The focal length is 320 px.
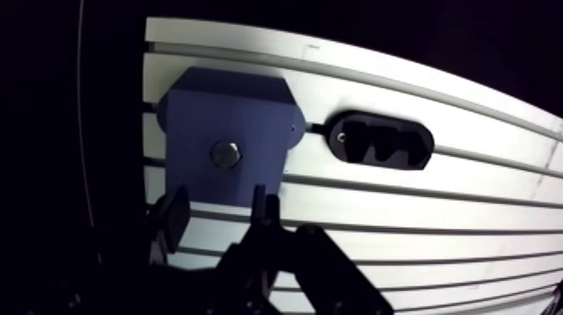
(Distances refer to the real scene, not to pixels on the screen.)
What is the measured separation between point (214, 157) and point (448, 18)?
22.5 centimetres

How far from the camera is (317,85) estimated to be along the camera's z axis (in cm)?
24.8

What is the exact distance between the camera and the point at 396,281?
1.225 ft

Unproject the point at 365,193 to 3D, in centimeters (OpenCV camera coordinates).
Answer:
(8.4, 2.6, 30.2)

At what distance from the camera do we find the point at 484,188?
12.39 inches

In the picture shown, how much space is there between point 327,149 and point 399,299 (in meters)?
0.263

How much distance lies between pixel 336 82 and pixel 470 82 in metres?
0.134

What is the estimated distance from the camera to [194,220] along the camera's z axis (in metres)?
0.301

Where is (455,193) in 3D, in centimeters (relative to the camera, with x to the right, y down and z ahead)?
(20.0, 3.2, 32.2)

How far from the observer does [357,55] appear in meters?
0.239

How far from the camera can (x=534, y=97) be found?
266 millimetres

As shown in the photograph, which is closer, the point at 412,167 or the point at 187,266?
the point at 412,167

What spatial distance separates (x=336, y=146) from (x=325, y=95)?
0.043 metres

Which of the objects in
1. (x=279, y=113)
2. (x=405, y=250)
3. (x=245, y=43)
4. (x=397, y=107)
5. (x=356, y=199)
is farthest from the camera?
(x=405, y=250)

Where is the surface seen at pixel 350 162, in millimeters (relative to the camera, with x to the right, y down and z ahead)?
(61, -3, 268)

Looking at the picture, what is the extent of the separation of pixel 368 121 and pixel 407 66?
0.059 meters

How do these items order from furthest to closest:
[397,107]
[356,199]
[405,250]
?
[405,250] → [356,199] → [397,107]

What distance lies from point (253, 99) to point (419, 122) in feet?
0.552

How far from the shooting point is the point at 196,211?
0.301 m

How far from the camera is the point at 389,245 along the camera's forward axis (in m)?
0.340

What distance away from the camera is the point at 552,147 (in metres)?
0.298

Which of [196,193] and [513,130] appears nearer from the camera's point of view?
[196,193]

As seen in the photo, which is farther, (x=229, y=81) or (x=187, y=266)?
(x=187, y=266)
